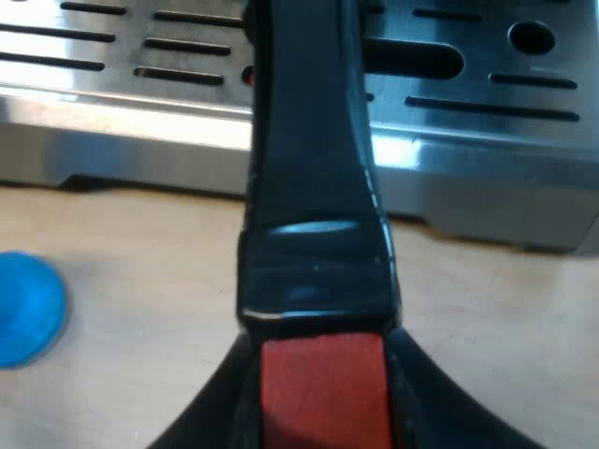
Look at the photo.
<question>Point <430, 387> is how far from point <93, 167>?
[A] 20.4 cm
[B] 41.3 cm</question>
<answer>A</answer>
<question>Range to point <316, 54>?
[A] 10.6 cm
[B] 19.8 cm</question>
<answer>A</answer>
<question>Estimate depth: point <199, 298>.
[A] 25.3 cm
[B] 12.4 cm
[C] 3.0 cm
[D] 6.1 cm</question>
<answer>A</answer>
<question>Which sits in front relative to the camera, point <430, 387> or point <390, 34>?
[A] point <390, 34>
[B] point <430, 387></question>
<answer>B</answer>
<question>How far apart are point <526, 168> and point <199, 298> in real space, point to point?
[A] 14.5 cm
[B] 27.7 cm</question>
<answer>A</answer>
<question>Identify the one closer to the camera: point <93, 167> or point <243, 344>.
[A] point <243, 344>
[B] point <93, 167></question>
<answer>A</answer>
<question>Does point <526, 168> sit beyond the 50 cm mark from the camera?
[A] No
[B] Yes</question>
<answer>A</answer>
